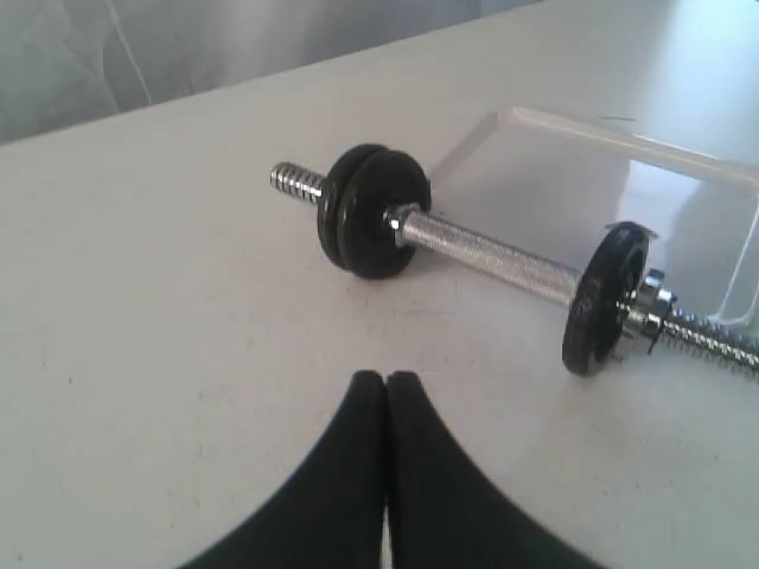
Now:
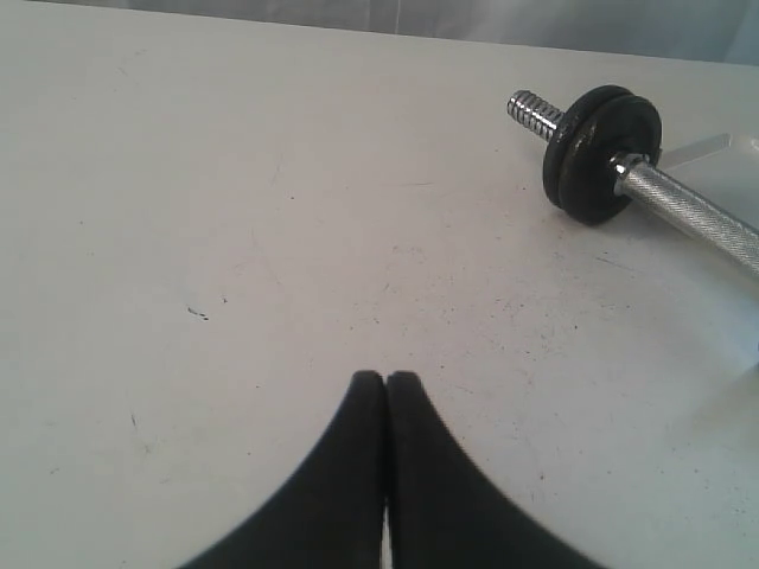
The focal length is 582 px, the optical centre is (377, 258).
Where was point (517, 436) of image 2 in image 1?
out of view
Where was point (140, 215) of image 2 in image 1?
out of view
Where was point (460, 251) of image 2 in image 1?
[273, 369]
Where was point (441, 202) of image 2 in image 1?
[241, 311]
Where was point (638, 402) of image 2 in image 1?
hidden
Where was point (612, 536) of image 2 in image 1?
out of view
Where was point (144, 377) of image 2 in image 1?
out of view
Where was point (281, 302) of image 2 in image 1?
[89, 535]
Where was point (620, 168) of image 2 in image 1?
[395, 223]
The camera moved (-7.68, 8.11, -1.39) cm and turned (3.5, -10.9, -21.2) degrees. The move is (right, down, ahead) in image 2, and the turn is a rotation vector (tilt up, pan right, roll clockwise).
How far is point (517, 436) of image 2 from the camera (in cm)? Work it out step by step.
Same point in image 1: out of view, so can't triangulate
Estimated depth ≈ 27.9 cm
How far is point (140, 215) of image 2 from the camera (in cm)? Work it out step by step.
Same point in image 1: out of view, so can't triangulate
Estimated depth ≈ 37.0 cm
